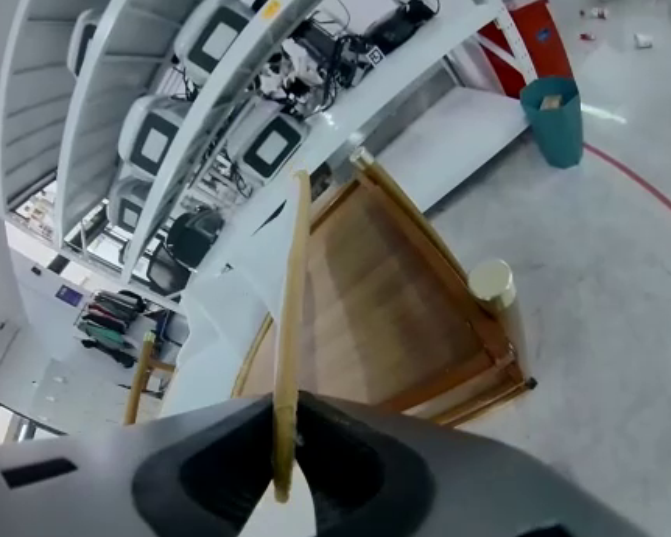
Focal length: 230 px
Input: Point column 299, row 123 — depth in mm? Number only.
Output: 878
Input: What is the distance between point column 299, row 123 and point column 481, row 285, measured point to point in mm? Number only.
Output: 990
Input: How far is point column 360, row 254 from where the picture was taken in mm? Number only.
Output: 268
Input: So how far is point column 498, row 379 from point column 114, row 413 in mm? Number only.
Output: 3977
